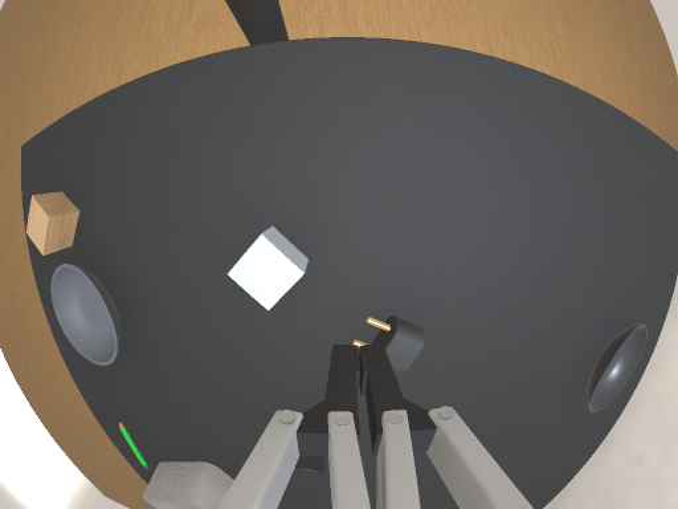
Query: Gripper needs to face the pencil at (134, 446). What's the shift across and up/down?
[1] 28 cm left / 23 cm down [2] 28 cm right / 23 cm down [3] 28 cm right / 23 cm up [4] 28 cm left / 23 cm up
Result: [1] 28 cm left / 23 cm down
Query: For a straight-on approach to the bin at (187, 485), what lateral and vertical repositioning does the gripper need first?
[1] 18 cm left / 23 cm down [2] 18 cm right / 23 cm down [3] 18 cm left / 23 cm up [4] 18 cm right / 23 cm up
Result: [1] 18 cm left / 23 cm down
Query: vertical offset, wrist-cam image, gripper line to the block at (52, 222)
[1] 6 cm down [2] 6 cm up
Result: [2] 6 cm up
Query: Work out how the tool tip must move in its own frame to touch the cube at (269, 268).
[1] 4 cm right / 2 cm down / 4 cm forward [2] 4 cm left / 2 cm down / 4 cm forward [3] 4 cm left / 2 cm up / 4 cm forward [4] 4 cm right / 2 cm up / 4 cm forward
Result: [3] 4 cm left / 2 cm up / 4 cm forward
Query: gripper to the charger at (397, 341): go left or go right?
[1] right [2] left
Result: [1] right
